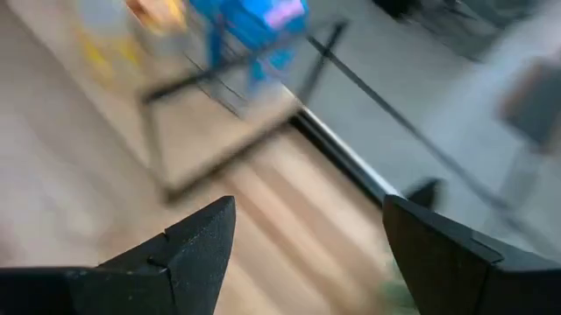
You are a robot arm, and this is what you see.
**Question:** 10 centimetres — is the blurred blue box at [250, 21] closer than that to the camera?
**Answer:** No

